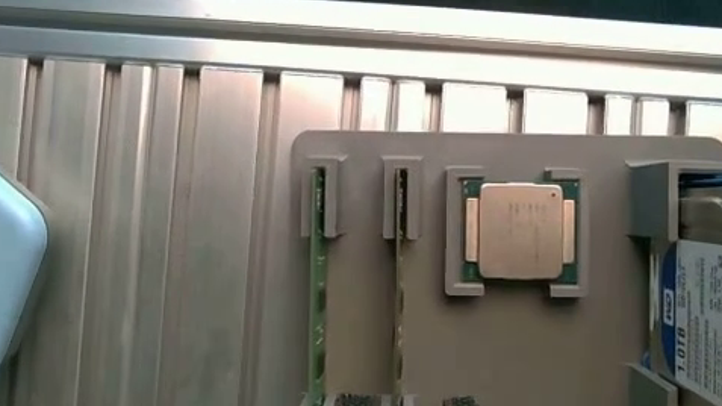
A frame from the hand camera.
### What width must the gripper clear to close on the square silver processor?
37 millimeters.

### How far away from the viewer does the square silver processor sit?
268 millimeters.

